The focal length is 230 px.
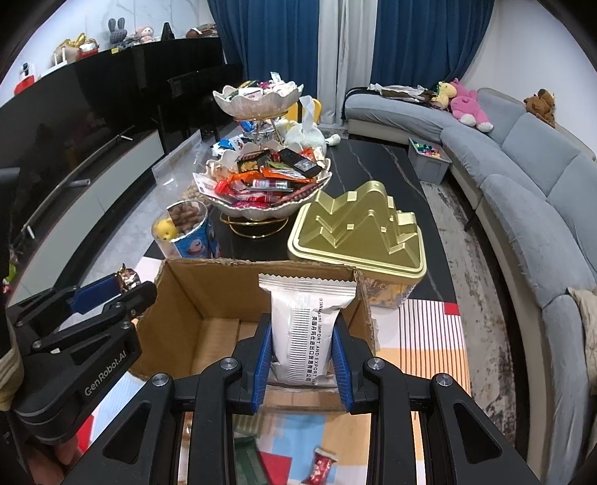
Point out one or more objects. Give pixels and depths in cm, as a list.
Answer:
- smooth white packet (307, 321): 10.5 cm

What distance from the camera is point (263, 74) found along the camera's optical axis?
6.326ft

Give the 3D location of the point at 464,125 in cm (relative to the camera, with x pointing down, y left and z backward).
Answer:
(-98.6, -135.1, -137.3)

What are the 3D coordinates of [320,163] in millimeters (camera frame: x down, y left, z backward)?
(-169, -45, -476)

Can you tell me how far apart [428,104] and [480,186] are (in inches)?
46.48

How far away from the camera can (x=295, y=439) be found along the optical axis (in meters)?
0.23

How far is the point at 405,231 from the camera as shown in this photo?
301mm

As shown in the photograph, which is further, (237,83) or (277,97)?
(237,83)

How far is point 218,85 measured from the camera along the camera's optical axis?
164.4 cm

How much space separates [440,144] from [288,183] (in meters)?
1.62

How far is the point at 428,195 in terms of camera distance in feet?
4.35

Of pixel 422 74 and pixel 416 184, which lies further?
pixel 422 74

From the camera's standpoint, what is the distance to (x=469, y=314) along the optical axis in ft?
2.45

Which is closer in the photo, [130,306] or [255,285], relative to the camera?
[130,306]

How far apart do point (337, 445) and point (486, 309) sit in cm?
94.7

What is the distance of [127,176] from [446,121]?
2258mm

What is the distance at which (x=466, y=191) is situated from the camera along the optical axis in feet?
3.60

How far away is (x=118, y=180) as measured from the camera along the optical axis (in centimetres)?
104.3
